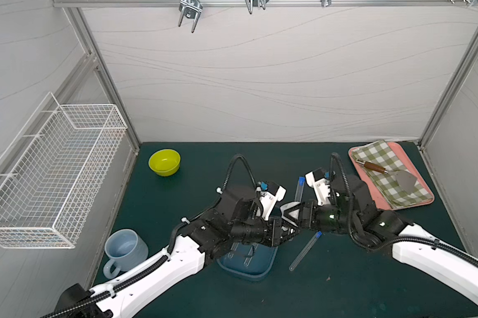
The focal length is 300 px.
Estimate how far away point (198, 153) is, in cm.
114.0
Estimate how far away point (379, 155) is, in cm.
118.9
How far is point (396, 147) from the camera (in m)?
1.220
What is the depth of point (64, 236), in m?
0.572
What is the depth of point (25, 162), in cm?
66.3
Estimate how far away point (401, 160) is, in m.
1.170
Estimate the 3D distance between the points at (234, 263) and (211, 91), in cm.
59.7
